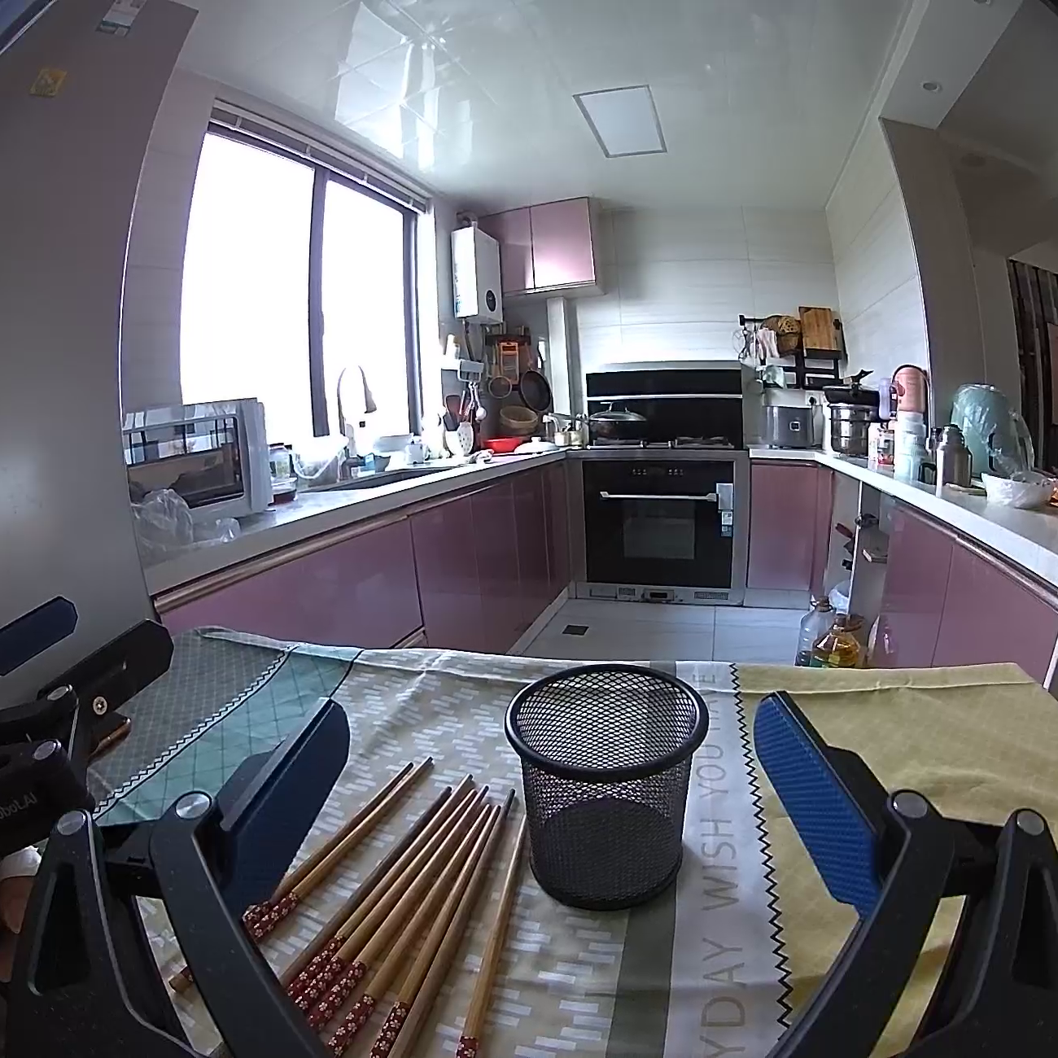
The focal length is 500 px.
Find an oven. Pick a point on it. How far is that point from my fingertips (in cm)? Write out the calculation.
Where the fingertips would meet: pixel (552, 701), depth ≈ 12.9 cm
Oven: pixel (665, 516), depth ≈ 242.3 cm
Ahead = object depth − fingertip depth = 242.3 − 12.9 = 229.4 cm
Right of the fingertips ≈ 57.6 cm
Down from the fingertips ≈ -26.8 cm
Total distance = √(ahead² + right² + down²) = √(229.4² + 57.6² + (-26.8)²) = 238.0 cm
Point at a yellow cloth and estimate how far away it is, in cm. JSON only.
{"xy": [877, 714], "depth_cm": 31.7}
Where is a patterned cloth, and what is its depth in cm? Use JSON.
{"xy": [628, 975], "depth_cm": 16.0}
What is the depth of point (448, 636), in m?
1.472
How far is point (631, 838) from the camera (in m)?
0.190
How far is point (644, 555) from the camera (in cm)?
252.0
